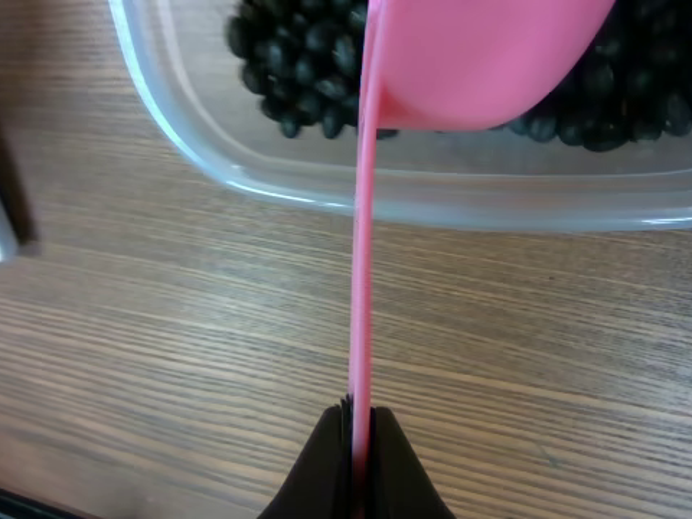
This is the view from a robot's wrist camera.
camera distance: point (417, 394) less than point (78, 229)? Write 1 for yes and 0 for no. 1
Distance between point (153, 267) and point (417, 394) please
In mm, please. 151
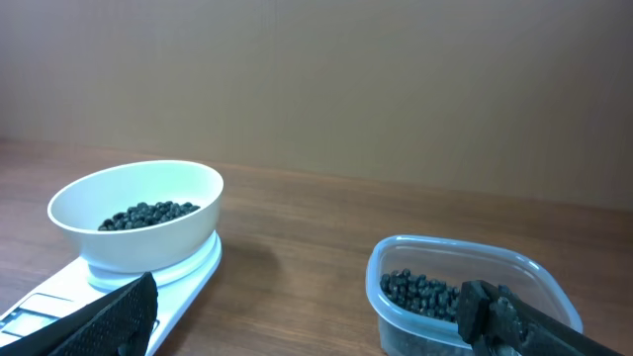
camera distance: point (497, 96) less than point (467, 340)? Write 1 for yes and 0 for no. 0
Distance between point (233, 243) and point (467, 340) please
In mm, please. 374
